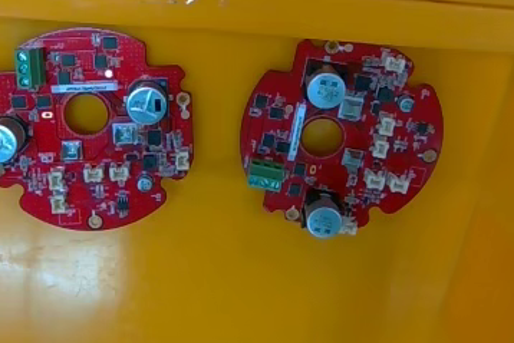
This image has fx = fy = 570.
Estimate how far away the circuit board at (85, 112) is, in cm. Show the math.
Actual size ~ 9.2 cm
Edges: (85, 29), (85, 230)
Size in pixels = 230 - 29 = 201 px
Depth = focal length * actual size / size in pixels = 570 * 9.2 / 201 = 26.1 cm
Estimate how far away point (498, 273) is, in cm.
26.7
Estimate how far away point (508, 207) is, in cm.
26.2
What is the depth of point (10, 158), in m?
0.232
